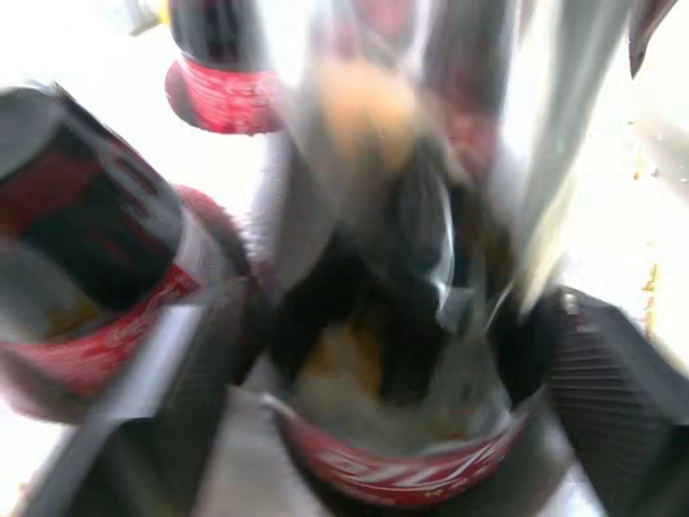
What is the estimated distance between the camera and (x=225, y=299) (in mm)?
81

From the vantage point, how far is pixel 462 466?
0.259 feet

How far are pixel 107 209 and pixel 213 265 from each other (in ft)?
0.09

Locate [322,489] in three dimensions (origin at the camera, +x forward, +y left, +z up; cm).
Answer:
(9.4, 0.5, -5.1)

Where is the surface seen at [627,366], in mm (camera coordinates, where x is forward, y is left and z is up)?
(66, -45, -17)

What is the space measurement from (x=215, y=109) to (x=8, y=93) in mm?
68

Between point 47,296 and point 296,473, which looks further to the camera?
point 296,473

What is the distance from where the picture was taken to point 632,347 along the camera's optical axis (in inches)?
2.66

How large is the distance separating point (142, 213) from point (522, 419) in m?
0.09

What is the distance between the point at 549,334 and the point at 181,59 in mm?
123

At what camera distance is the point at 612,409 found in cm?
6.7

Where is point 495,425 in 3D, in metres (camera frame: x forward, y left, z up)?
(0.080, -0.029, -0.031)

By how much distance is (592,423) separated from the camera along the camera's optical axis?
71mm

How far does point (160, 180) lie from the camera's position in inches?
3.51

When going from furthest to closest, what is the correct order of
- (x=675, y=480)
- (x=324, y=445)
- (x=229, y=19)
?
1. (x=229, y=19)
2. (x=324, y=445)
3. (x=675, y=480)

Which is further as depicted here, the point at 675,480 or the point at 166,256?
the point at 166,256

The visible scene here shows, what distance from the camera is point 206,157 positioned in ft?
0.41

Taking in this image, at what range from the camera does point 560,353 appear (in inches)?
3.12

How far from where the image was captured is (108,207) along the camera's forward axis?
0.07 meters

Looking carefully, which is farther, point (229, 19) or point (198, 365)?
point (229, 19)

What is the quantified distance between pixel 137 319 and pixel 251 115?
76mm

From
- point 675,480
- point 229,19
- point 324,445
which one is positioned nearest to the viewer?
point 675,480

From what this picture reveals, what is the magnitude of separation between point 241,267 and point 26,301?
0.146ft
